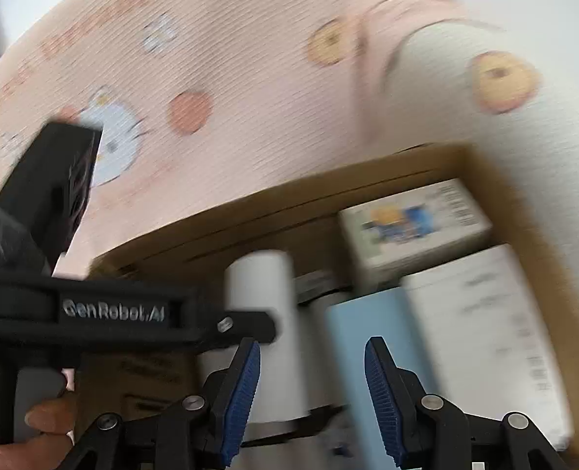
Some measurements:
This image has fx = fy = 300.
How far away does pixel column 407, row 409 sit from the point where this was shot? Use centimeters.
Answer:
It's roughly 6.9 centimeters from the lens.
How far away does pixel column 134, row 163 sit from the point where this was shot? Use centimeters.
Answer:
It's roughly 42.5 centimeters from the lens.
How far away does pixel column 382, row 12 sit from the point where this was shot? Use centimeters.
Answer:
It's roughly 25.5 centimeters from the lens.
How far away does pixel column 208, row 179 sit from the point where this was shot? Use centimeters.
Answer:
It's roughly 45.9 centimeters from the lens.
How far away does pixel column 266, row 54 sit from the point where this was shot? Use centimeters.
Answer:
It's roughly 33.6 centimeters from the lens.
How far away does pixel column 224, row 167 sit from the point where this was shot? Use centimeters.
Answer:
It's roughly 44.7 centimeters from the lens.
